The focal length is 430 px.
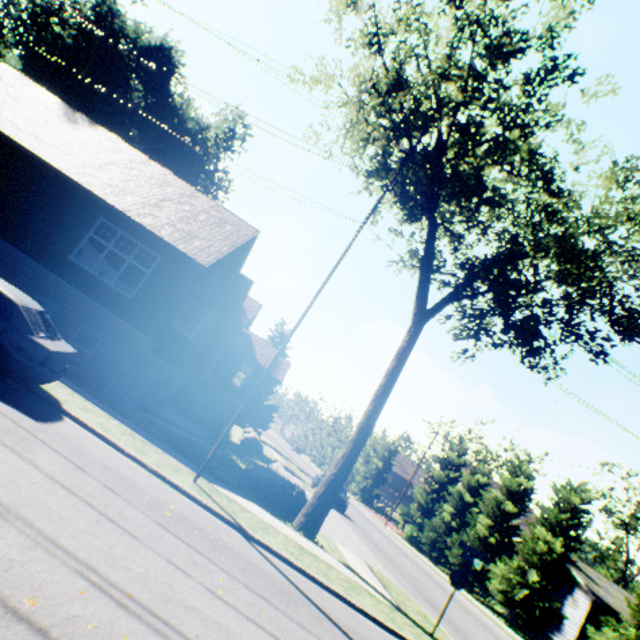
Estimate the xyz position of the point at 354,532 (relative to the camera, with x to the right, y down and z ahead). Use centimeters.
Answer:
(169, 1131, 2290)

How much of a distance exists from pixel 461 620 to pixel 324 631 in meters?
14.1

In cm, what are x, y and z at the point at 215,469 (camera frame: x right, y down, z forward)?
(-369, 518, 1451)

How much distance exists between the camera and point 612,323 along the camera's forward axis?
16.5 m

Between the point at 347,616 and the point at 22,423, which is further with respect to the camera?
the point at 347,616

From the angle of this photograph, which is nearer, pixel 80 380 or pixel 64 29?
pixel 80 380

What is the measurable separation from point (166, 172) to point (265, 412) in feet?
120

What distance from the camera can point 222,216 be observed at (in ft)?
70.9

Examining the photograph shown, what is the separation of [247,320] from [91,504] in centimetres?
2858

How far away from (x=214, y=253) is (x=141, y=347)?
16.1 feet

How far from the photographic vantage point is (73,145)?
18554 millimetres

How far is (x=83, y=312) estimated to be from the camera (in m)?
15.6

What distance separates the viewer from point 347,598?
31.3ft

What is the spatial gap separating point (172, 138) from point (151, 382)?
26.8 m

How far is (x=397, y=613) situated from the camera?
37.0 ft

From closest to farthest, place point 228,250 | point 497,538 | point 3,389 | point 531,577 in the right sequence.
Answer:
1. point 3,389
2. point 228,250
3. point 531,577
4. point 497,538

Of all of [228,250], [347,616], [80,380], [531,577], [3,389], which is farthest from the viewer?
[531,577]

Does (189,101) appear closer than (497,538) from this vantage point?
No

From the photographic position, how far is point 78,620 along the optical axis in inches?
138

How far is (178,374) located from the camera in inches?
1158

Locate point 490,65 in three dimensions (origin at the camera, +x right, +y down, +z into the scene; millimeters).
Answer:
(4620, -7029, 12788)

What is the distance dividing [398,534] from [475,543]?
14.7 meters

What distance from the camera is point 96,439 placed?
29.1 feet
